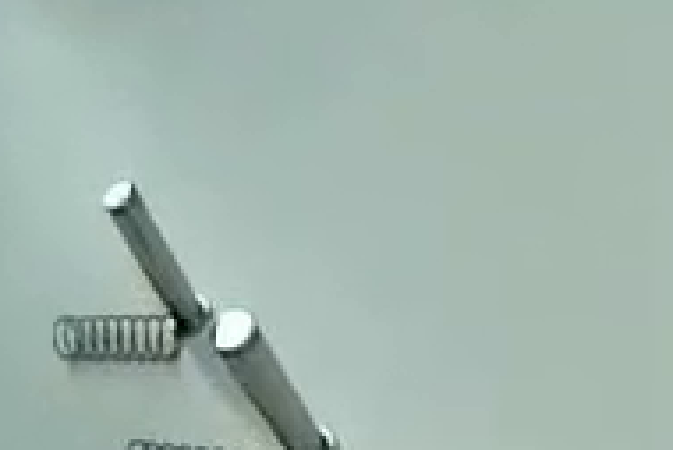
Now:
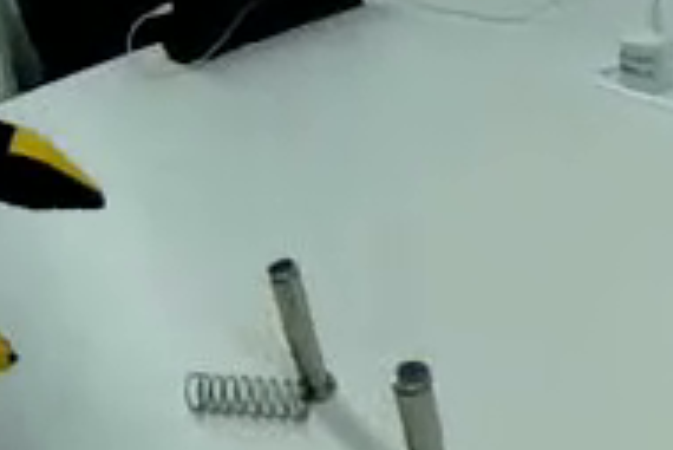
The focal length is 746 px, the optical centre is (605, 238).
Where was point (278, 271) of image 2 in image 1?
[121, 208]
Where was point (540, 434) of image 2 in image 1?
[429, 360]
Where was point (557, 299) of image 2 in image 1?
[462, 181]
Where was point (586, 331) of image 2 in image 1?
[492, 221]
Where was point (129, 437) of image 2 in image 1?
[11, 398]
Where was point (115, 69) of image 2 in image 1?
out of view
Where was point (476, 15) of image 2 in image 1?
out of view
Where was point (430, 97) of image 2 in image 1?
out of view
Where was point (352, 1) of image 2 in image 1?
out of view
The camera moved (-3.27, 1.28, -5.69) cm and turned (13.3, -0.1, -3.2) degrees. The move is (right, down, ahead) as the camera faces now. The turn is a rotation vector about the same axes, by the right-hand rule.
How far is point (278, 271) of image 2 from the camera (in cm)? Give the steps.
Same point in image 1: (121, 208)
Lens distortion: too large to triangulate
Estimated depth: about 24.6 cm
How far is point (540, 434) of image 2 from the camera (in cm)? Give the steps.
Same point in image 1: (429, 360)
Lens distortion: small
Without the rotation = (429, 360) rotated by (-13.3, 0.1, 3.2) degrees = (407, 537)
Shift in x = 407 - 540 = -133 px
Pixels from centre = 407 - 605 = -198 px
Depth = (focal length * move right - pixels from centre * move ahead) / shift = (746 * (-3.27) - (-198) * (-5.69)) / (-133) = (-2439.42 - 1126.62) / (-133) = -3566.04 / (-133) = 26.8 cm
